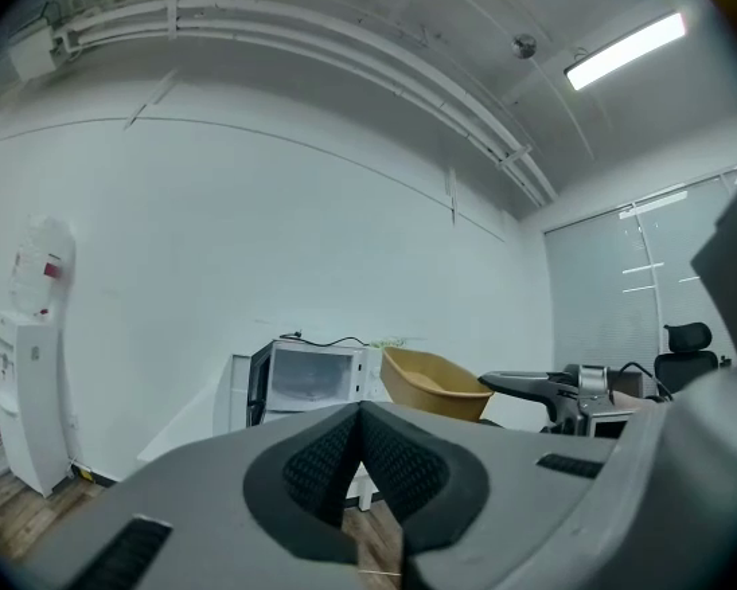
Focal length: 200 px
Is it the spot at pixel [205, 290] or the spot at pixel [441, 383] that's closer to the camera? the spot at pixel [441, 383]
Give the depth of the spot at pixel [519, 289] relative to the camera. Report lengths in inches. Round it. 84 in
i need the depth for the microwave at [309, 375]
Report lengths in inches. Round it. 29 in
